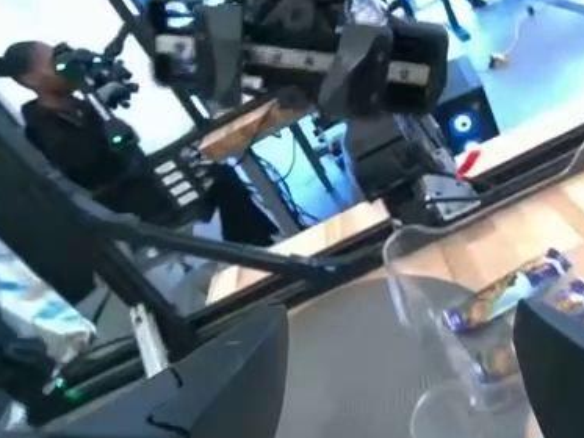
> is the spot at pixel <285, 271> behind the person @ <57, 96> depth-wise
nope
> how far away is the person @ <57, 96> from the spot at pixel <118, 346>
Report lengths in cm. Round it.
144 cm
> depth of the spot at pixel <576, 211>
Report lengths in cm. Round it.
54 cm
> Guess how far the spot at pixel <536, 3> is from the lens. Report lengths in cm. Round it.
367 cm
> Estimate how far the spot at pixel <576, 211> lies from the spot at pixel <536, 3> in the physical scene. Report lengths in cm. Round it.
384 cm
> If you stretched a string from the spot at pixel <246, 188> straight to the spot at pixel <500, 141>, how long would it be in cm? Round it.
123 cm
